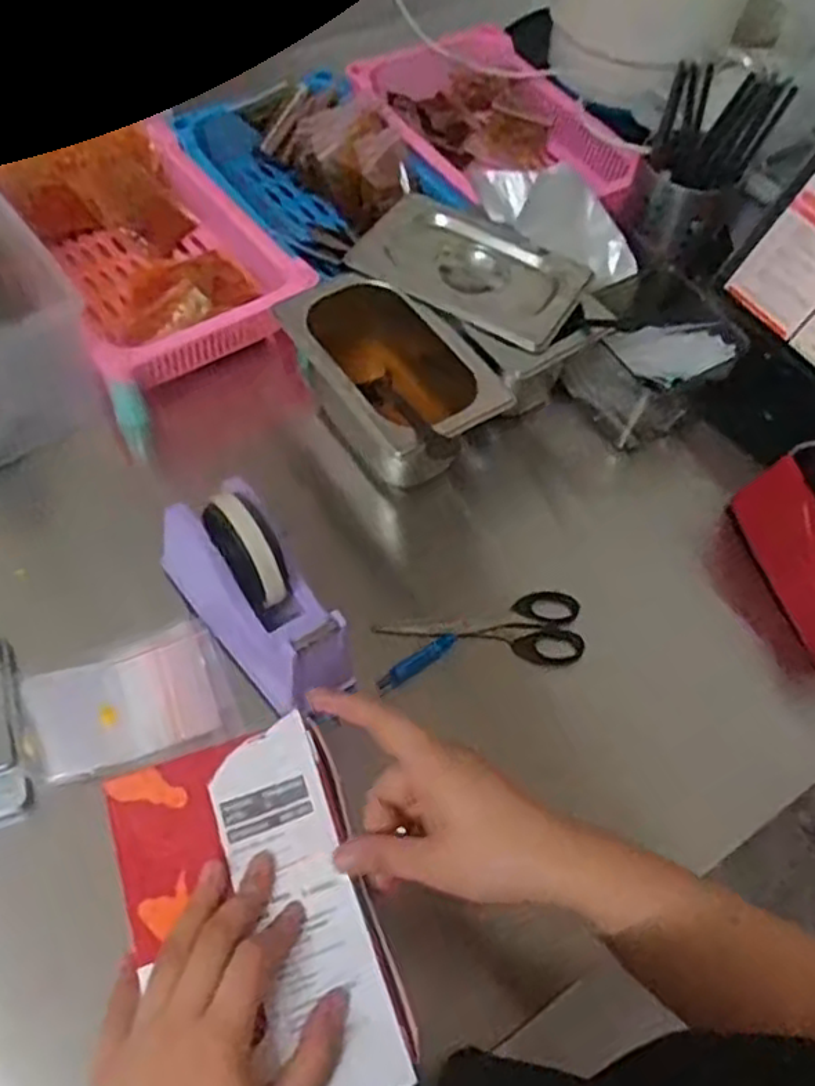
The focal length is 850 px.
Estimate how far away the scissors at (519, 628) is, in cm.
62.8
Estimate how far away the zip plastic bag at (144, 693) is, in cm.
56.6
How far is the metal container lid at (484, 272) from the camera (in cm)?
67.8
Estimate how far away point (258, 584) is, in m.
0.528
